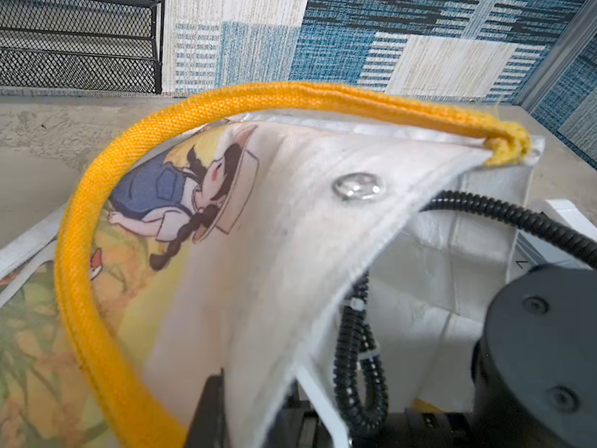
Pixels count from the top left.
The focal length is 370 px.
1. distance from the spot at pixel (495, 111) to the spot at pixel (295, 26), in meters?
Roughly 0.496 m in a straight line.
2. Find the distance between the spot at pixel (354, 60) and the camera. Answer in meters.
Close to 0.649 m.
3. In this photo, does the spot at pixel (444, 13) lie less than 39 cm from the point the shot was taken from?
No.
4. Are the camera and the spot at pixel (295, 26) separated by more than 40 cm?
Yes.
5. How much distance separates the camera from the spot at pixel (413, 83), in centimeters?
It's 74.0 cm away.
